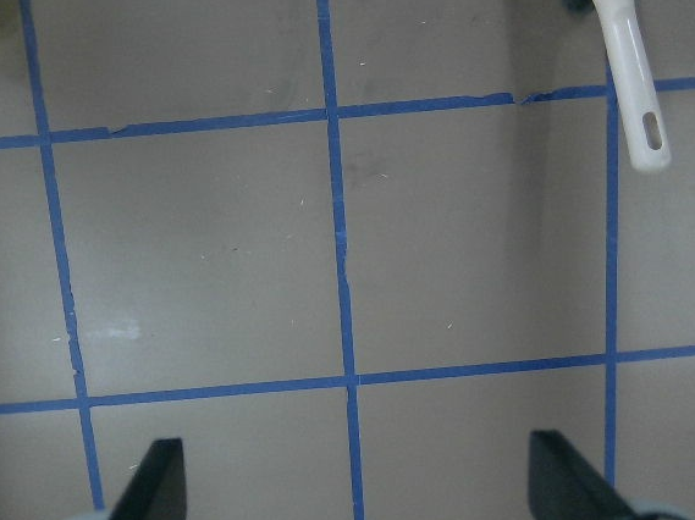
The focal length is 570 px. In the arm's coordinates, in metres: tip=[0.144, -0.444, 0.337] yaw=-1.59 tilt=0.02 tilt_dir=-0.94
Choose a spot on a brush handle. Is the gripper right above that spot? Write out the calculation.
Brush handle: at (632, 60)
Going straight down, the gripper lands at: (321, 273)
Offset right in the image ~ 0.224 m
Offset up in the image ~ 0.159 m
Image right, in the arm's axes = (cos(yaw), sin(yaw)) = (cos(-1.59), sin(-1.59)) = (-0.019, -1.000)
Image up, in the arm's axes = (-sin(yaw), cos(yaw)) = (1.000, -0.019)
Move = offset right * image right + offset up * image up = 0.224 * (-0.019, -1.000) + 0.159 * (1.000, -0.019) = (0.155, -0.227) m
New position = tip + move = (0.144, -0.444) + (0.155, -0.227) = (0.299, -0.671) m
Length of the move = sqrt(0.155**2 + (-0.227)**2) = 0.275 m
Lined up (within 0.02 m)? 0.275 >= 0.02, so no
